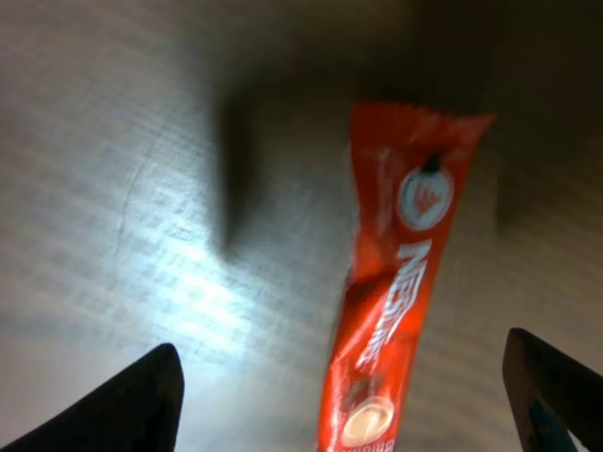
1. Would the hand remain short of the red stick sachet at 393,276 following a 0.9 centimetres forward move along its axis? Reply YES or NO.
YES
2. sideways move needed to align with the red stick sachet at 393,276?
Roughly 16 millimetres to the right.
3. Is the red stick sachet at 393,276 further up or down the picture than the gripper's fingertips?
The red stick sachet at 393,276 is further up in the picture.
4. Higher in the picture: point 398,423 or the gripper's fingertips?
The gripper's fingertips are higher in the picture.
